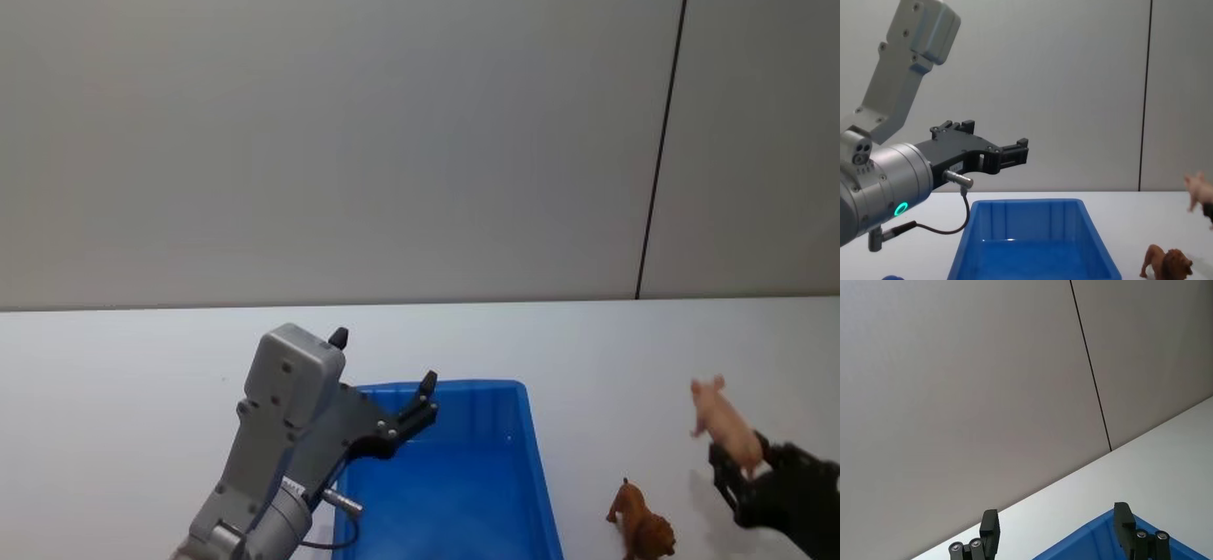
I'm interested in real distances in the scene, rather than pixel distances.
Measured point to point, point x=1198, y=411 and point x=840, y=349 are 77.0 centimeters apart.
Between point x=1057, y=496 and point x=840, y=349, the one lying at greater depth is point x=1057, y=496.
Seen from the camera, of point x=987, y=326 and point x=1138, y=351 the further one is point x=1138, y=351.
